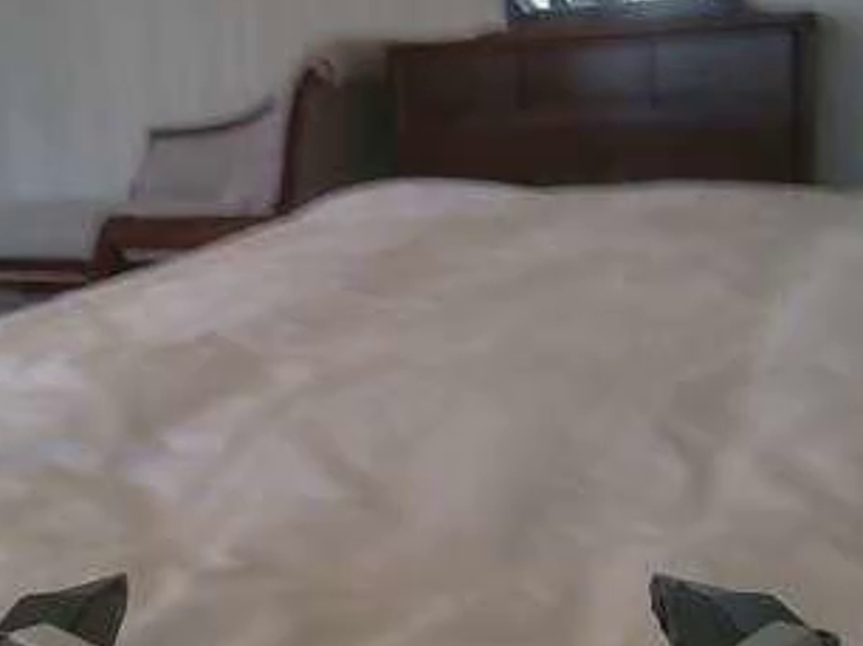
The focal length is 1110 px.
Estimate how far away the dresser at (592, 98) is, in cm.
299.7
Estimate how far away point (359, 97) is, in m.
3.254
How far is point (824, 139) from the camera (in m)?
3.196
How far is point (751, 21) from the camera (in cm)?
276.7
